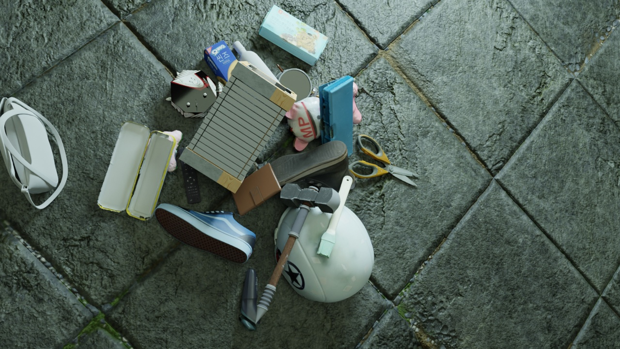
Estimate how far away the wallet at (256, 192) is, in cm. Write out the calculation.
Endpoints: (235, 204), (276, 176)
Physical span ≈ 11.8 cm
Span in the image = √((276 − 235)² + (204 − 176)²) = 50 px
Focal length ≈ 440 px
Distance = focal length × physical span ÷ span in the image = 440 × 11.8 ÷ 50 = 103.8 cm
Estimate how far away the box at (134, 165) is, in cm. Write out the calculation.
Endpoints: (144, 125), (116, 212)
Physical span ≈ 20.7 cm
Span in the image = √((144 − 116)² + (212 − 125)²) = 91 px
Distance = focal length × physical span ÷ span in the image = 440 × 20.7 ÷ 91 = 100.1 cm
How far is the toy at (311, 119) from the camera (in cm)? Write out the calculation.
Endpoints: (288, 124), (357, 91)
Physical span ≈ 19.9 cm
Span in the image = √((357 − 288)² + (124 − 91)²) = 76 px
Distance = focal length × physical span ÷ span in the image = 440 × 19.9 ÷ 76 = 115.2 cm
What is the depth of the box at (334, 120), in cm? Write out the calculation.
Endpoints: (349, 76), (348, 155)
Physical span ≈ 19.9 cm
Span in the image = √((349 − 348)² + (155 − 76)²) = 79 px
Distance = focal length × physical span ÷ span in the image = 440 × 19.9 ÷ 79 = 110.8 cm
